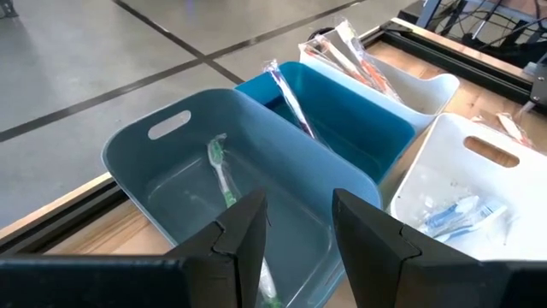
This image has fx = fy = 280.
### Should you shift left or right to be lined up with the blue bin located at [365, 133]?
Pretty sure it's right.

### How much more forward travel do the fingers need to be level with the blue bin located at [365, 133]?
248 millimeters ahead.

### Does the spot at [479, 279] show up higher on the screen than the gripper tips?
No.

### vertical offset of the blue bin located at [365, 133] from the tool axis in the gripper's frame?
The TCP, moving up or down in the gripper's own frame to center on the blue bin located at [365, 133], needs to go 38 millimeters down.

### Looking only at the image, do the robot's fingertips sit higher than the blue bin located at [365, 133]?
No.

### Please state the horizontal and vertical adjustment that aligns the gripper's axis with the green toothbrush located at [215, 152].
Aligning the claw with the green toothbrush located at [215, 152] in the tool frame takes 76 millimeters left and 45 millimeters down.

